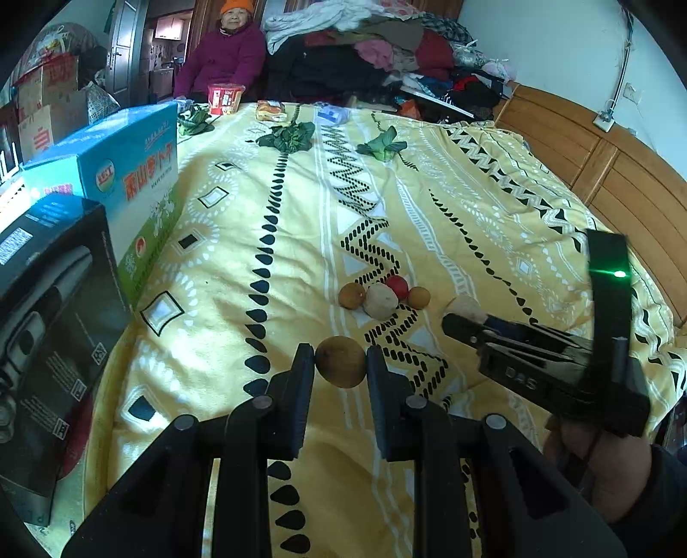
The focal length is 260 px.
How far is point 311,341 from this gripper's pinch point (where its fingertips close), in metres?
0.083

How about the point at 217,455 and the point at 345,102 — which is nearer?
the point at 217,455

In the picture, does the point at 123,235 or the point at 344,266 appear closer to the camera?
the point at 123,235

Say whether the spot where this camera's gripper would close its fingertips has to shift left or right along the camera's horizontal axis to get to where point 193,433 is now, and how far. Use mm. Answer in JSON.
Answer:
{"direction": "left", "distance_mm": 42}

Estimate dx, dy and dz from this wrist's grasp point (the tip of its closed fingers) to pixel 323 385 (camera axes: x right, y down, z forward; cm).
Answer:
(-1.4, 3.9, 5.7)

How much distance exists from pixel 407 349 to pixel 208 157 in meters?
0.436

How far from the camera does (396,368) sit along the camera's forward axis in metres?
0.205

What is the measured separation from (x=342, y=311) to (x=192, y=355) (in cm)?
13.9

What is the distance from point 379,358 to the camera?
10.5 cm

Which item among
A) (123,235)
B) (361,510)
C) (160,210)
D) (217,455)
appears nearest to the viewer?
(217,455)

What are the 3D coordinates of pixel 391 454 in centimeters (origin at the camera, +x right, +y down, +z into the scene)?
(1.4, 4.8, 6.3)

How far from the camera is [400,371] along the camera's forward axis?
0.663ft

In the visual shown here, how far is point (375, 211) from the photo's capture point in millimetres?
373

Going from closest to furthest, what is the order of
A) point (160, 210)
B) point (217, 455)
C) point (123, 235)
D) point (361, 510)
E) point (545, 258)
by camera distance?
point (217, 455), point (361, 510), point (123, 235), point (160, 210), point (545, 258)

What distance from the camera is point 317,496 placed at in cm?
12.5

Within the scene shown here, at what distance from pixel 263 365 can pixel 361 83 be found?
1.440 meters

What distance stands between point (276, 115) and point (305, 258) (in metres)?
0.670

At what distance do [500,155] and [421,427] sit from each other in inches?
38.26

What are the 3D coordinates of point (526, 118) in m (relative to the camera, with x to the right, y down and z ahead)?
(0.888, -0.814, 0.852)

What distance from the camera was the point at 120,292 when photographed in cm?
12.9

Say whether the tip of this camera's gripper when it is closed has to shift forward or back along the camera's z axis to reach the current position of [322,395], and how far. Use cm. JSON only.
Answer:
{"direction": "forward", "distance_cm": 5.1}

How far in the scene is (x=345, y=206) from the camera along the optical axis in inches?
13.53

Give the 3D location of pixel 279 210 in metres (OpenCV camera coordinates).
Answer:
(-0.082, -0.097, 0.323)

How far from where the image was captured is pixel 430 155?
732 mm

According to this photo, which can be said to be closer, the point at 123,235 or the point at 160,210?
the point at 123,235

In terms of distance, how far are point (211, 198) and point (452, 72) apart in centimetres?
146.7

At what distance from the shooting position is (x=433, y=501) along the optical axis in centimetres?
4.0
